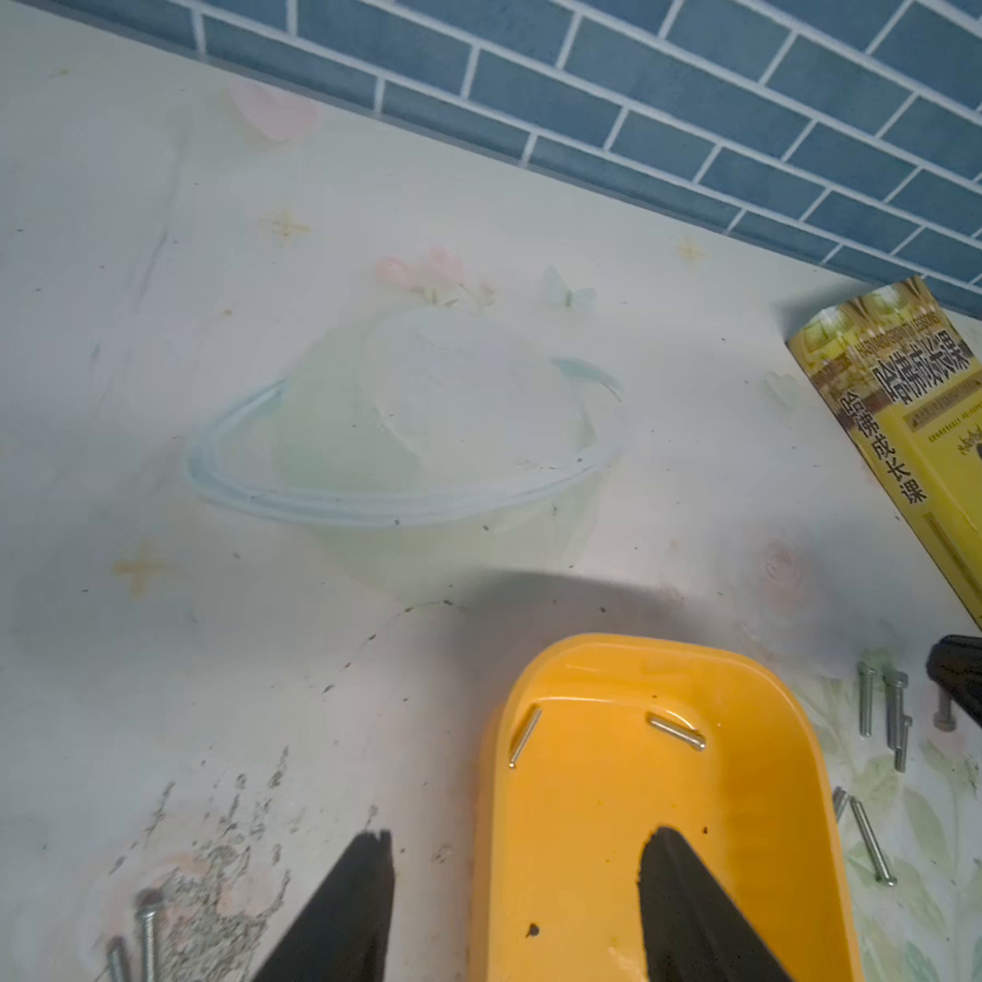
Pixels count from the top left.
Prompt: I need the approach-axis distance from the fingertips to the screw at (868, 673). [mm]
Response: 236 mm

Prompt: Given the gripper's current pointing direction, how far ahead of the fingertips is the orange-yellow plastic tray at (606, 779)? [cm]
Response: 14 cm

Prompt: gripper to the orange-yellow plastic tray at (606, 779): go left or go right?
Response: right

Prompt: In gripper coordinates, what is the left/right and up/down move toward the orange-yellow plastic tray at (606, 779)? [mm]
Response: right by 48 mm, down by 155 mm

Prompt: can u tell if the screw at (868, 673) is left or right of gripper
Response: right

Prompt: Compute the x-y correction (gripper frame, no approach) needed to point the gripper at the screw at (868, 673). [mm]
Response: right by 247 mm, down by 171 mm

